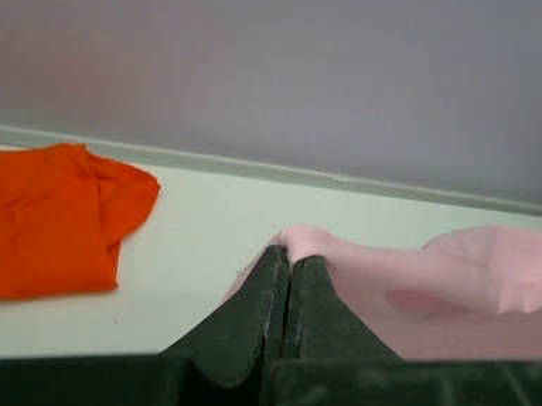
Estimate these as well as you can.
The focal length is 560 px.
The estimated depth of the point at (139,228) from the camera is 28 inches.
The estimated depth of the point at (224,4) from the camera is 25 inches.
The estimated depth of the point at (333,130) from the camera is 32 inches.
